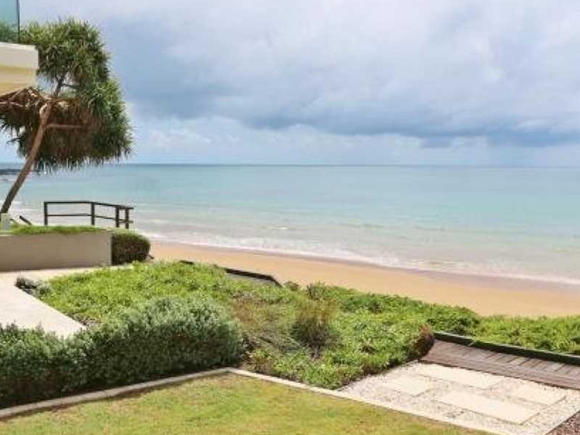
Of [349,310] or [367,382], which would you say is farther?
[349,310]

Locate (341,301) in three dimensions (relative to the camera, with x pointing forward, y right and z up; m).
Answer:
(12.21, 0.89, -1.45)

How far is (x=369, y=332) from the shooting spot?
9.19 meters

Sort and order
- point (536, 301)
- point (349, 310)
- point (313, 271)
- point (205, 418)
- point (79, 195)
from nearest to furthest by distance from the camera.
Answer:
point (205, 418) < point (349, 310) < point (536, 301) < point (313, 271) < point (79, 195)

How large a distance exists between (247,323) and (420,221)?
37329 millimetres

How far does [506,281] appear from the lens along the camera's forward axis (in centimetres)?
2188

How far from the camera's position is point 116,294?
11641mm

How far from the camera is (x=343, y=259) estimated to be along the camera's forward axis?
87.5 feet

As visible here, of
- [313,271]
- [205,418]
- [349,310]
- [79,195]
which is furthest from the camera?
[79,195]

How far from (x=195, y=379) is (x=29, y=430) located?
6.26 feet

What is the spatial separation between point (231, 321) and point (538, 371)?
359 cm

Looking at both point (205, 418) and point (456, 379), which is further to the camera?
point (456, 379)

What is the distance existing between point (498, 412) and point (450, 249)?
24.1m

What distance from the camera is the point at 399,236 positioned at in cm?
3569

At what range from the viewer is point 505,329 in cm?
1025

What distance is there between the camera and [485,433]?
5.92 metres

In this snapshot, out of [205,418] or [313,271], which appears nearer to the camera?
[205,418]

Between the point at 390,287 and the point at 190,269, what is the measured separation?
7349 mm

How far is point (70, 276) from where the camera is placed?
13.9 metres

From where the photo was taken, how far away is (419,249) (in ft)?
98.0

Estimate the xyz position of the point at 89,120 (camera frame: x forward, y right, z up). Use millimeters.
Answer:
(21669, -6133, 2954)

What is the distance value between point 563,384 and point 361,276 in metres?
14.1

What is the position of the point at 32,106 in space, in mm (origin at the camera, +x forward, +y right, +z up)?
(22233, -8077, 3488)
